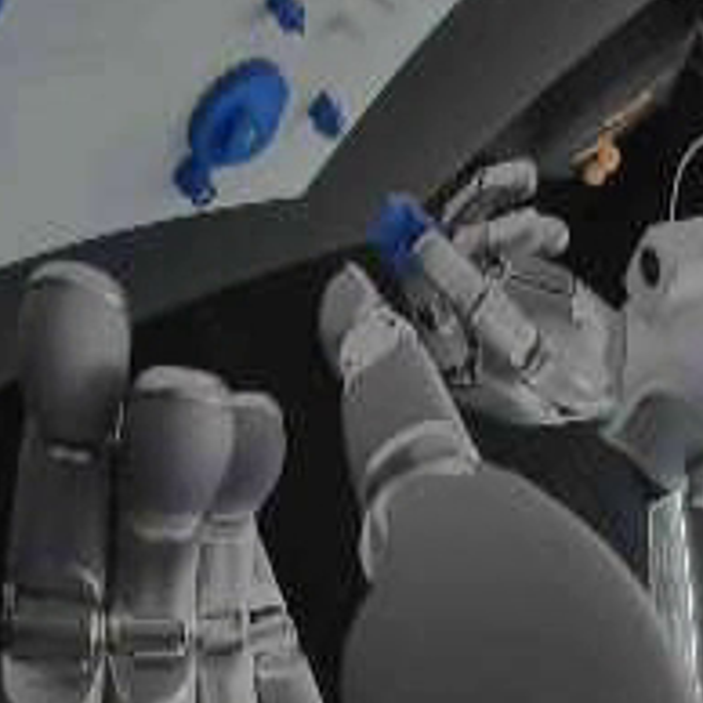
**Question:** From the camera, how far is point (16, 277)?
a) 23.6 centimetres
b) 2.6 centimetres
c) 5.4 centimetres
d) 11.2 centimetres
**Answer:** a

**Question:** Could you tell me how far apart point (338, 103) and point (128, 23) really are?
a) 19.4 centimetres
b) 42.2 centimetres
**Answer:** a

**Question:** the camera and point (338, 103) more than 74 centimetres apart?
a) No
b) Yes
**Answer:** a

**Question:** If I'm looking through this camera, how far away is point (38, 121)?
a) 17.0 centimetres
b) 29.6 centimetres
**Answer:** a

